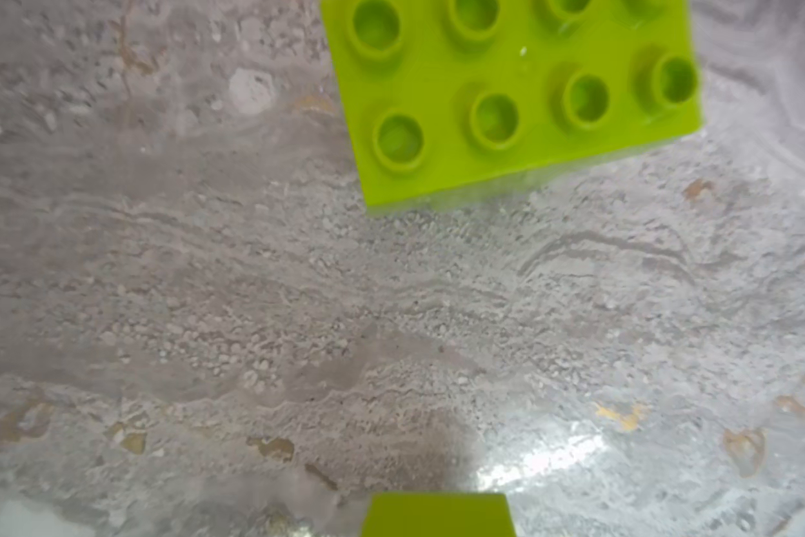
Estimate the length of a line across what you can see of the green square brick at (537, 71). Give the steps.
Real size ~ 6.2 cm
Edges: (344, 105), (690, 45)
Size in the image = sqrt((690 - 344)**2 + (105 - 45)**2) = 351 px
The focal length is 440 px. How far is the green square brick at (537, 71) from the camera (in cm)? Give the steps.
Depth = focal length * real size / size in the image = 440 * 6.2 / 351 = 7.8 cm
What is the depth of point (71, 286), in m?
0.103
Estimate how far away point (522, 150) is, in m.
0.075
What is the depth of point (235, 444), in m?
0.112
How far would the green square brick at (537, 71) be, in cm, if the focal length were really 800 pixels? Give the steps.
Depth = focal length * real size / size in the image = 800 * 6.2 / 351 = 14.1 cm
